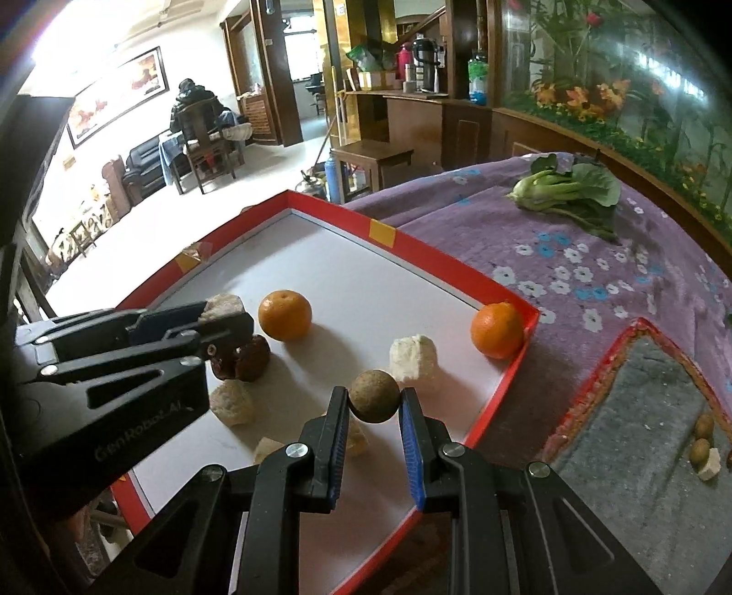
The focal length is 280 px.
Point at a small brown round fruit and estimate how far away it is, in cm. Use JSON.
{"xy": [374, 396], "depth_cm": 10.9}
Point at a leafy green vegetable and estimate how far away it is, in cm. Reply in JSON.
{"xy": [567, 192], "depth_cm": 27.0}
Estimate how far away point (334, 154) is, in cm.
131.8
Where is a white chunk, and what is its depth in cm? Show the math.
Pixel: (412, 357)
Edges: (389, 362), (437, 357)
Size in pixels = sqrt((437 - 389)**2 + (362 - 357)**2) = 48 px
Actual size ~ 2.5 cm
Distance from the camera = focal length * actual size / size in pixels = 280 * 2.5 / 48 = 14.6 cm
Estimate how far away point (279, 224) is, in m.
0.264
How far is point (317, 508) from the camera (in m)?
0.062
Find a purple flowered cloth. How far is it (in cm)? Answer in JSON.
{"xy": [562, 256], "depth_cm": 23.6}
